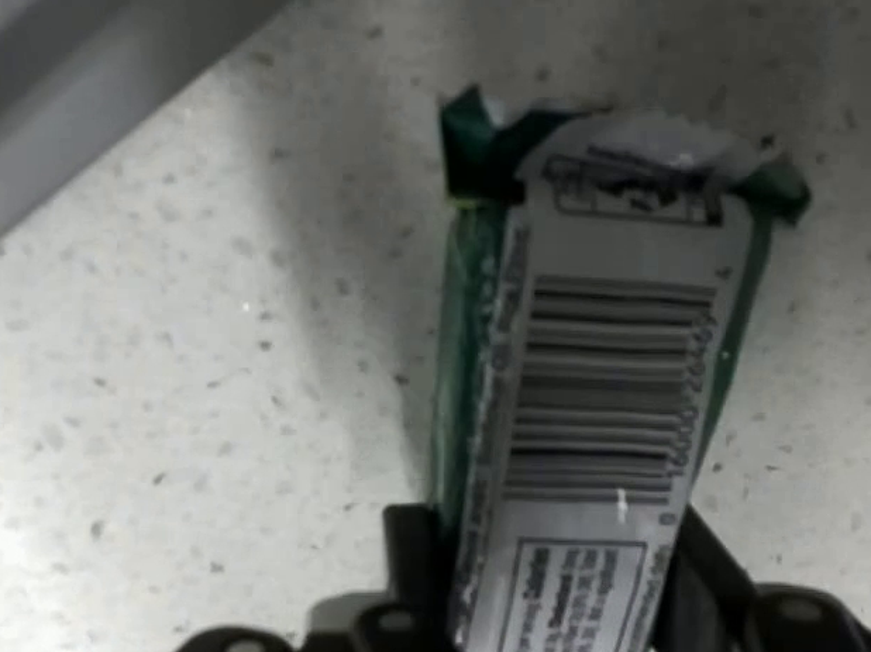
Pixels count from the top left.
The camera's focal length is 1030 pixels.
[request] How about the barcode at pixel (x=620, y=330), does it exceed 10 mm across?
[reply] Yep.
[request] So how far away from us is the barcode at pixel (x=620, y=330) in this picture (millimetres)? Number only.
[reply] 132
